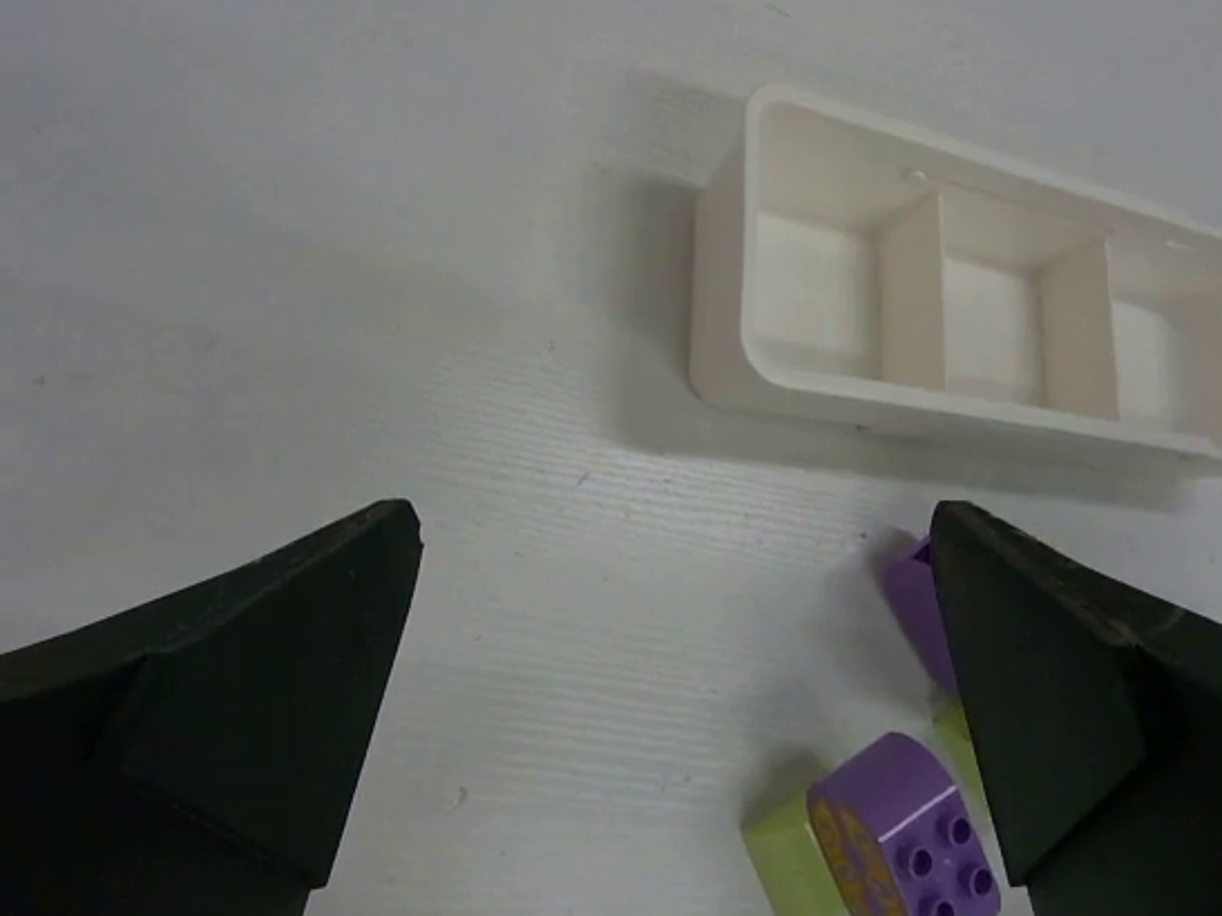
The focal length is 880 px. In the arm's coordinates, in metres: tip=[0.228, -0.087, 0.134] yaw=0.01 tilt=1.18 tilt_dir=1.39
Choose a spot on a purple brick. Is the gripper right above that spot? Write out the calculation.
Purple brick: pixel (890, 823)
Where the gripper would land: (517, 573)
Offset right in the image ≈ 0.096 m
Offset up in the image ≈ -0.071 m
Image right, in the arm's axes = (cos(yaw), sin(yaw)) = (cos(0.01), sin(0.01)) = (1.000, 0.010)
Image up, in the arm's axes = (-sin(yaw), cos(yaw)) = (-0.010, 1.000)
Move = offset right × image right + offset up × image up = 0.096 × (1.000, 0.010) + (-0.071) × (-0.010, 1.000) = (0.097, -0.070) m
Target = tip + move = (0.228, -0.087) + (0.097, -0.070) = (0.325, -0.157) m
Length of the move = √(0.097² + (-0.070)²) = 0.120 m
Lined up (within 0.02 m)? 0.120 ≥ 0.02, so no
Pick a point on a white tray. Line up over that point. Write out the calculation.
White tray: pixel (901, 278)
Where the gripper would land: (517, 573)
Offset right in the image ≈ 0.136 m
Offset up in the image ≈ 0.114 m
Image right, in the arm's axes = (cos(yaw), sin(yaw)) = (cos(0.01), sin(0.01)) = (1.000, 0.010)
Image up, in the arm's axes = (-sin(yaw), cos(yaw)) = (-0.010, 1.000)
Move = offset right × image right + offset up × image up = 0.136 × (1.000, 0.010) + 0.114 × (-0.010, 1.000) = (0.135, 0.115) m
Target = tip + move = (0.228, -0.087) + (0.135, 0.115) = (0.363, 0.028) m
Length of the move = √(0.135² + 0.115²) = 0.177 m
Lined up already (within 0.02 m)? 0.177 ≥ 0.02, so no
